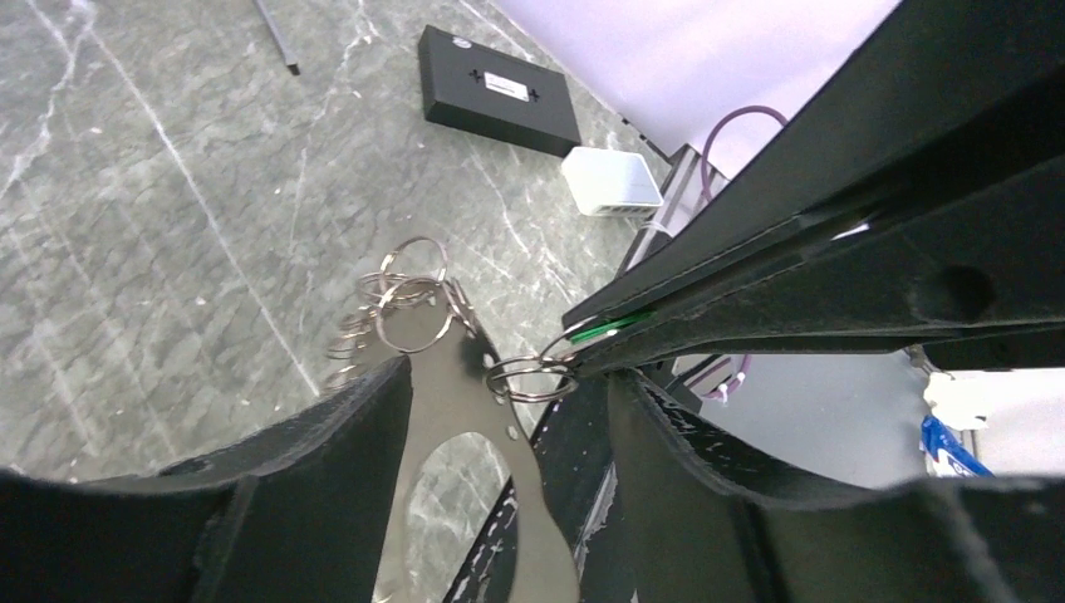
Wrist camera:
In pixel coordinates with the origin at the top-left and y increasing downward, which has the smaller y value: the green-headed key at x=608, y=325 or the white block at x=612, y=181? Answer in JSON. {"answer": "the white block"}
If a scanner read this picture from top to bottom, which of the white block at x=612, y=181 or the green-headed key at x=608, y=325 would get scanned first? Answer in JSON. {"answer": "the white block"}
